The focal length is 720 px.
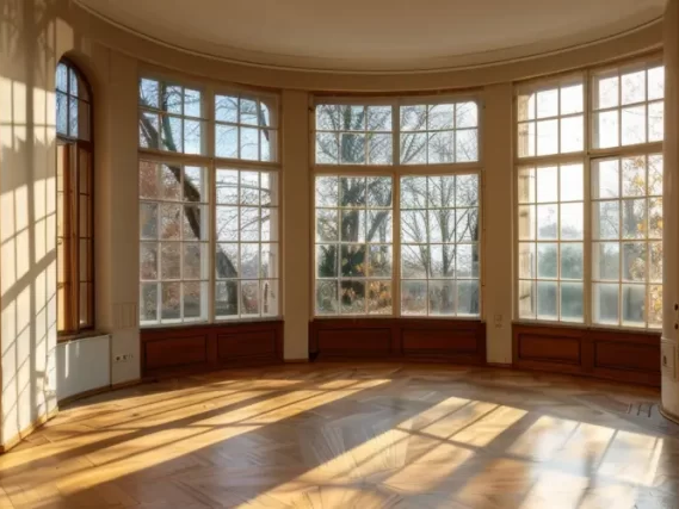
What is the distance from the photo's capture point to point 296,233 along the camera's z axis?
330 inches

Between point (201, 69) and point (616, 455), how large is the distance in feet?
18.5

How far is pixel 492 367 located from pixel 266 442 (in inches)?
148

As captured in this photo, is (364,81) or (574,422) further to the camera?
(364,81)

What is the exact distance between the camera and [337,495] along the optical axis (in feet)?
12.9

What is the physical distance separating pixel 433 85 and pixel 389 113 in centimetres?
64

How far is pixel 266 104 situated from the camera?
8.37 m

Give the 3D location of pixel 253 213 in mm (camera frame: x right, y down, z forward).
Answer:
(-976, -464, 8232)

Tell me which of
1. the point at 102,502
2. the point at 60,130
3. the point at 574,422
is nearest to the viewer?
the point at 102,502

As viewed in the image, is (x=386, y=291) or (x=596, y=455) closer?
(x=596, y=455)

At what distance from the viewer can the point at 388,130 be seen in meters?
8.58

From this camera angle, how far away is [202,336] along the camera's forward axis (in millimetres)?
7840

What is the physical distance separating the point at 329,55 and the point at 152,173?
2.38 metres

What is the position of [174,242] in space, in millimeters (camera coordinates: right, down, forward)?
(-1715, -125, 7565)

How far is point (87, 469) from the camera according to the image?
448 centimetres

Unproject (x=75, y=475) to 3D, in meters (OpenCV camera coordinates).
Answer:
(-1.58, 1.33, 4.37)

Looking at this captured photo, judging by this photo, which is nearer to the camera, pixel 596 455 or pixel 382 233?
pixel 596 455

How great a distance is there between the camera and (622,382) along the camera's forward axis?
6994 millimetres

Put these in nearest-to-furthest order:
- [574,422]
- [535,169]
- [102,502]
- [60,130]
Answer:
[102,502] → [574,422] → [60,130] → [535,169]

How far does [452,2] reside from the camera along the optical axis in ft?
20.6

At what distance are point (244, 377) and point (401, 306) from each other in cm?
209

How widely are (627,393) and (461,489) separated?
3180 mm

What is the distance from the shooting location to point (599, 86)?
7247mm
